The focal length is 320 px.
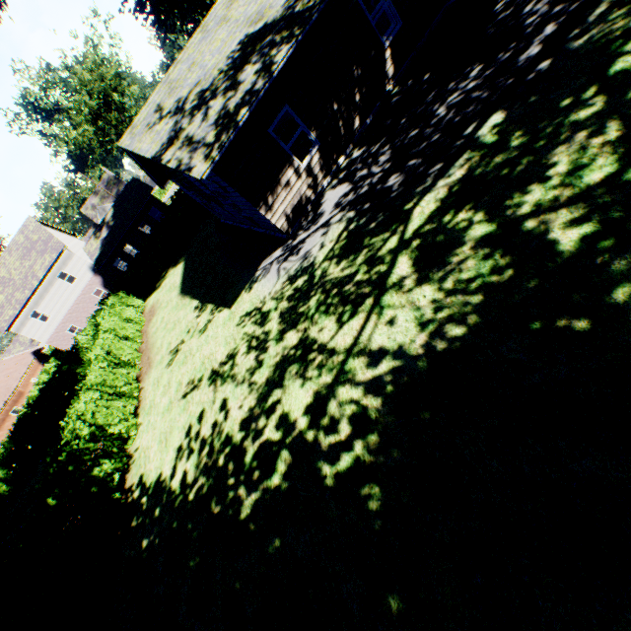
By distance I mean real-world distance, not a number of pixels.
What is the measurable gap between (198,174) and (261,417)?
641 cm

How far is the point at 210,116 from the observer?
907cm

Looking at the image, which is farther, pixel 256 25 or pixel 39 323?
pixel 39 323

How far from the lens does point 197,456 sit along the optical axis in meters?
8.62

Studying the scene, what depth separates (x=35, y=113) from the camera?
79.2 metres

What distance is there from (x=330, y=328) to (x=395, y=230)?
9.07ft

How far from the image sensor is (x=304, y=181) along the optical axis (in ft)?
35.6

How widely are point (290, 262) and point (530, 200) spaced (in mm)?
6791

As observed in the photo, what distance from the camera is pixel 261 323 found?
9.75 m

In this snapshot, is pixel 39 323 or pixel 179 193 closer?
pixel 179 193

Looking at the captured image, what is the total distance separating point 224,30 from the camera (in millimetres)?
10898

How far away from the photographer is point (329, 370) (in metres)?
6.66

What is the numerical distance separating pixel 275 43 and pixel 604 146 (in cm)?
830

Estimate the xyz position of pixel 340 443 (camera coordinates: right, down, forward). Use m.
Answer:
(0.44, 2.26, 5.57)

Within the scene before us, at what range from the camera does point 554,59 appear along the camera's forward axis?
646cm

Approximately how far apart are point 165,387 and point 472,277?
1212 cm

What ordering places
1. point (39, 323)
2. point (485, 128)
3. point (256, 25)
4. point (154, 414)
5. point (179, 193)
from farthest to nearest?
point (39, 323) > point (179, 193) > point (154, 414) > point (256, 25) > point (485, 128)

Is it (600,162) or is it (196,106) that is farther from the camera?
(196,106)

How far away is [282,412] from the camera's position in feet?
23.2

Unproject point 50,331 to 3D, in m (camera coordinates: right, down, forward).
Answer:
(-29.05, 1.79, 34.62)

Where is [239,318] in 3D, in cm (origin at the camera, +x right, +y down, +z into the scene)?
(-269, 12, 1109)

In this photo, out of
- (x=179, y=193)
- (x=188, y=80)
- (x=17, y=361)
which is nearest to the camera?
(x=188, y=80)

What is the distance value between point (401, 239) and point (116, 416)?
40.4 ft
